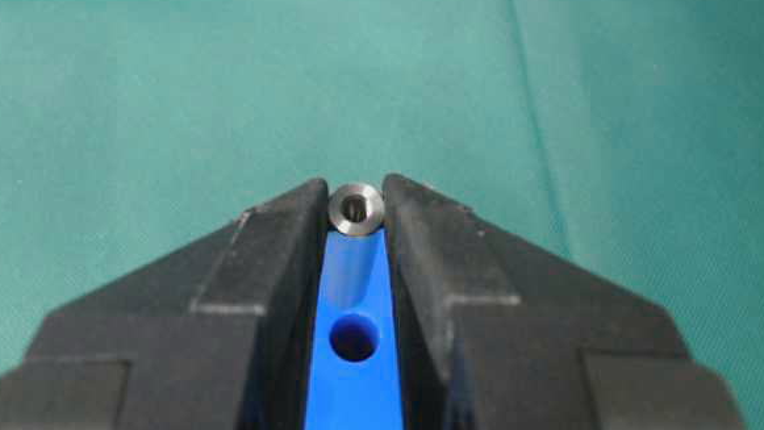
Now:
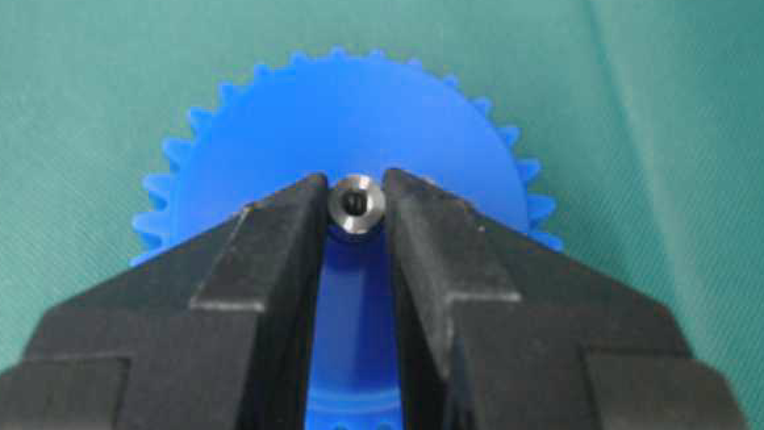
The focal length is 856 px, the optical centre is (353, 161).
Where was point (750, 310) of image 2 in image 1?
hidden
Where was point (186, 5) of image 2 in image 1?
[229, 165]
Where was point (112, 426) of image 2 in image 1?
on the gripper
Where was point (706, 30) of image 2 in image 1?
[640, 194]
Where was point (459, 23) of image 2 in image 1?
[443, 183]
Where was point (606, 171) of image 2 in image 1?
hidden
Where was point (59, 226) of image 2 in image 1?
hidden
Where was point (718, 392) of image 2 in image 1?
on the gripper
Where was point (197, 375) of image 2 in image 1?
on the gripper
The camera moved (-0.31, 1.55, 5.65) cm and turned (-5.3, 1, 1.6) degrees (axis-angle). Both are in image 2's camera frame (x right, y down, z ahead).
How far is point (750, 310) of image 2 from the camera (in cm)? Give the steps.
In image 1: hidden, so can't triangulate
Depth ≈ 18.8 cm
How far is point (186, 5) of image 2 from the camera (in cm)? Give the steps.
In image 1: (229, 165)
Lens distortion: small
With the camera's turn undone = (229, 165) rotated by (5.3, -1, -1.6) degrees = (212, 89)
Shift in y = 89 - 5 = 84 px
Pixels from centre = 89 - 161 = -72 px
Depth = (focal length × move down - pixels from centre × move ahead) / shift = (856 × 1.55 - (-72) × 5.65) / 84 = (1326.8 - (-406.8)) / 84 = 1733.6 / 84 = 20.6 cm
